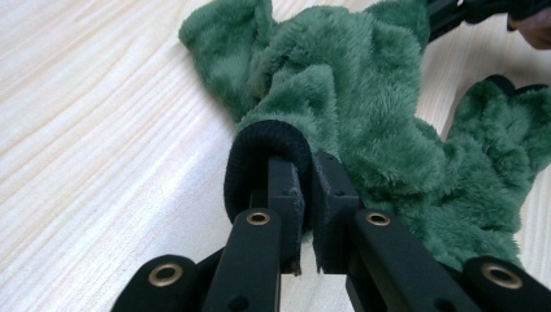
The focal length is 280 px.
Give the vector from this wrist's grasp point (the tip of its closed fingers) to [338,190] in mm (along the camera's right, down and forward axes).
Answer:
(8, 2, -35)

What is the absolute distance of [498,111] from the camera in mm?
202

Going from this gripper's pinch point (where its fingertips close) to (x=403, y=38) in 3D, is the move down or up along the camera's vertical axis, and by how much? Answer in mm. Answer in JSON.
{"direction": "up", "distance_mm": 55}

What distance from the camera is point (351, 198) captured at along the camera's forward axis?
75 mm

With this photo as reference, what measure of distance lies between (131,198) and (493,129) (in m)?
0.240

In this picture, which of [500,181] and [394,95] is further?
[500,181]

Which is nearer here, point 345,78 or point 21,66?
point 345,78

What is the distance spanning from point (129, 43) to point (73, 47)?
39mm

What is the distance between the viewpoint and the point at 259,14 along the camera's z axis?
192 millimetres

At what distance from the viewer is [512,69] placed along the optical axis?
0.824 feet

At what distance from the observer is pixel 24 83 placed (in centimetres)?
19.0

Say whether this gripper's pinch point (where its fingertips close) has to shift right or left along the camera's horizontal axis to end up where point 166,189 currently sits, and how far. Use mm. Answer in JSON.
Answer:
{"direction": "left", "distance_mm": 75}

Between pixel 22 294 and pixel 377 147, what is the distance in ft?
0.601

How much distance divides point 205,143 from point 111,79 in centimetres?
8.6

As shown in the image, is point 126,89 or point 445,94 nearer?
point 126,89

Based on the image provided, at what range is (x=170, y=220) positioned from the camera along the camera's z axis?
0.526ft

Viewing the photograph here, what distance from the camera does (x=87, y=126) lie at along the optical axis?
18.1 cm

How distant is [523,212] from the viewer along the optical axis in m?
0.189

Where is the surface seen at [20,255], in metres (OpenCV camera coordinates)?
(-0.132, 0.051, 0.145)

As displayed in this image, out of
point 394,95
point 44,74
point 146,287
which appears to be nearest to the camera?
point 146,287

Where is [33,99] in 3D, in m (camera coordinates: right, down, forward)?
(-0.161, -0.038, 0.185)

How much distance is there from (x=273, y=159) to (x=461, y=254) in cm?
11.3

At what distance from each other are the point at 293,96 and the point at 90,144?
0.461 ft

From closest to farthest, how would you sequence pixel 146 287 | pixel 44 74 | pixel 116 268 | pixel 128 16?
pixel 146 287
pixel 116 268
pixel 44 74
pixel 128 16

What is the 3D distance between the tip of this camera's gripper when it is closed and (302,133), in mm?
18

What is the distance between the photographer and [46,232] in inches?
5.94

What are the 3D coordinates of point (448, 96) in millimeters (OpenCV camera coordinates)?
(142, -48, 229)
